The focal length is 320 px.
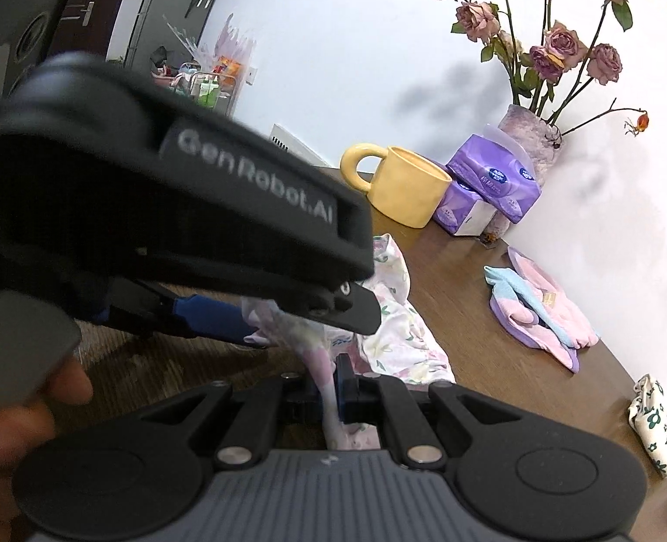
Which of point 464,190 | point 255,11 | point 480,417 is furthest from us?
point 255,11

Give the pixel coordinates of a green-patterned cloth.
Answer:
(655,427)

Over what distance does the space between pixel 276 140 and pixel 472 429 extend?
1265 mm

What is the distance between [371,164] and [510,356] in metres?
0.693

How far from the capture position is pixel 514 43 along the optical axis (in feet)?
1.312

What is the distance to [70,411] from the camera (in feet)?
0.330

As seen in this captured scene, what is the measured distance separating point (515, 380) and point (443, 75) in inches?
28.01

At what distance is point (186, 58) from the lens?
1.689 meters

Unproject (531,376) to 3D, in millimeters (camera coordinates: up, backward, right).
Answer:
(-100, -261, 193)

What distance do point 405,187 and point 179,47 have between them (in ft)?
7.653

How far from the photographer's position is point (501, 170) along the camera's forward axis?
40.1 cm

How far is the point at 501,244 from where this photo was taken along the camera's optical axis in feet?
1.802

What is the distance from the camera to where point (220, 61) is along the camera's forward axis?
54.12 inches

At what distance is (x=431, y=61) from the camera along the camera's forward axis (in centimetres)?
66.9

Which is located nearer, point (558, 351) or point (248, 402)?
point (248, 402)

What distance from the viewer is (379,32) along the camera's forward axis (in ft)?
2.505

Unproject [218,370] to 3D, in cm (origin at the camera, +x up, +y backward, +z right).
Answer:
(-5.1, -15.6, -6.0)

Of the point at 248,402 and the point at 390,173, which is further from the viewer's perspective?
the point at 390,173
